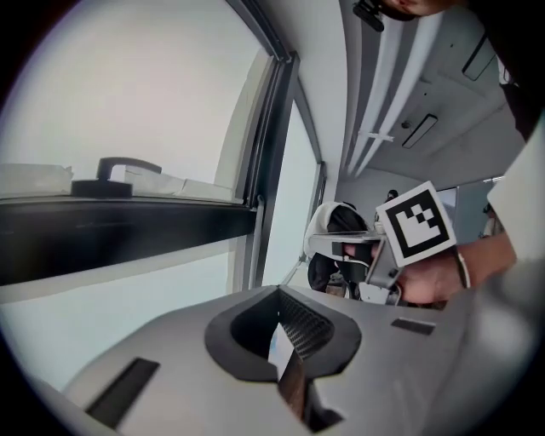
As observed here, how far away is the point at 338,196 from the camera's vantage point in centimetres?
326.1

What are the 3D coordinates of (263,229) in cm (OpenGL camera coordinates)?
(-3.9, -3.8, -47.3)

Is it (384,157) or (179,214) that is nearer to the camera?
(179,214)

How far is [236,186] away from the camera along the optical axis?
44.3 centimetres

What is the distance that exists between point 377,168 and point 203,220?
422.5cm

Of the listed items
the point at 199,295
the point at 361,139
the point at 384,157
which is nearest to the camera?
the point at 199,295

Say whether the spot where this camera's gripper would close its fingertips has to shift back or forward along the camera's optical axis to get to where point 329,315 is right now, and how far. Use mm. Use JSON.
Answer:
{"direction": "back", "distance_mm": 51}

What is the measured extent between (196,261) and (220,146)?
13.97 inches

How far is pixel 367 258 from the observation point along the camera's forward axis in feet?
0.43

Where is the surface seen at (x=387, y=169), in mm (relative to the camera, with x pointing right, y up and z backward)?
(3108, 1389, -2747)

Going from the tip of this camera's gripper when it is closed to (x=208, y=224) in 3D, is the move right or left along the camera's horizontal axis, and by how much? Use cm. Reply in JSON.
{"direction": "left", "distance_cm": 17.2}

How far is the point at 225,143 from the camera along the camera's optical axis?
1.182 feet

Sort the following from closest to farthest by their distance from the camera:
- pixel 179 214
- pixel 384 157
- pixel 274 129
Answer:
pixel 179 214, pixel 274 129, pixel 384 157

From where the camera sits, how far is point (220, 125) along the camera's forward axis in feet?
1.06

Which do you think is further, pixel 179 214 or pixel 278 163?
pixel 278 163

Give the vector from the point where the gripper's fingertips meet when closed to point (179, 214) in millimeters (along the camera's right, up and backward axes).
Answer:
(-199, 64, -116)

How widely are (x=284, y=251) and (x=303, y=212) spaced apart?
666 mm

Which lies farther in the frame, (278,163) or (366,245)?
(278,163)

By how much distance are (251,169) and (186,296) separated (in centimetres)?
46.7

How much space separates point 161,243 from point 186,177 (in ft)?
0.57

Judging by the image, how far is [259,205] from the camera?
1.454ft

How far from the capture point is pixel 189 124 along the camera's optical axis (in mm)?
243

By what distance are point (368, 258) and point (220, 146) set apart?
0.45 m

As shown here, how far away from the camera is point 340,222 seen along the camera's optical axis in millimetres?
531

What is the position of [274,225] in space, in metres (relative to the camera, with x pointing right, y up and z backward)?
(0.003, -0.039, -0.836)

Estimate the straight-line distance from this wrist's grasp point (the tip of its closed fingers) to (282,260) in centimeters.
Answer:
114.2

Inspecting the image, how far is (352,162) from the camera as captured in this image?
2.05 metres
